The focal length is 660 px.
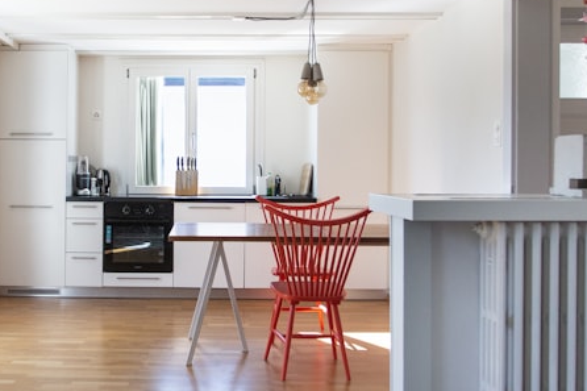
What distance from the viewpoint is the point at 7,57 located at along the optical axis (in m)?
5.80

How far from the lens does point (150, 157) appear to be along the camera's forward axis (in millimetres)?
6493

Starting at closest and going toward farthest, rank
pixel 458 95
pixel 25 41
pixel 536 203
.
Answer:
1. pixel 536 203
2. pixel 458 95
3. pixel 25 41

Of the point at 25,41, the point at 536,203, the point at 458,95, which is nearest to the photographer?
the point at 536,203

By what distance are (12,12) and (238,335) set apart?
2862 millimetres

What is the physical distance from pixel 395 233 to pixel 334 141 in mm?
3721

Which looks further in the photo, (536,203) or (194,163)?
(194,163)

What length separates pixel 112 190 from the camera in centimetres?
646

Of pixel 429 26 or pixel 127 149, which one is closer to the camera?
pixel 429 26

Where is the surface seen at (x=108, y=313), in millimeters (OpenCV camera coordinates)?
(-1553, 992, 5358)

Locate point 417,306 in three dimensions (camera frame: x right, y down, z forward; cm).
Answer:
(42, 38, 235)

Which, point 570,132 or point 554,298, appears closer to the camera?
point 554,298

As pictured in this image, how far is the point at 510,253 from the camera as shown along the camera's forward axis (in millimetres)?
2307

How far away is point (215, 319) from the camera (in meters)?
5.29

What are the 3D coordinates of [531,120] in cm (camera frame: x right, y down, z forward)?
(131, -42, 395)

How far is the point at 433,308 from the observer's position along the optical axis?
7.90 feet

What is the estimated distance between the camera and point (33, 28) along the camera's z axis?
17.0ft

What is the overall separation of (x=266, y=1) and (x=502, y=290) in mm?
2946

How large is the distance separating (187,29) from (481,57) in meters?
2.30

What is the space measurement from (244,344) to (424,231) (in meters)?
2.31

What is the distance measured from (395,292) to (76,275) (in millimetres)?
4202

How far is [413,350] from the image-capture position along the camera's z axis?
2349mm

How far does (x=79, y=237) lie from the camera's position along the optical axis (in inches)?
233
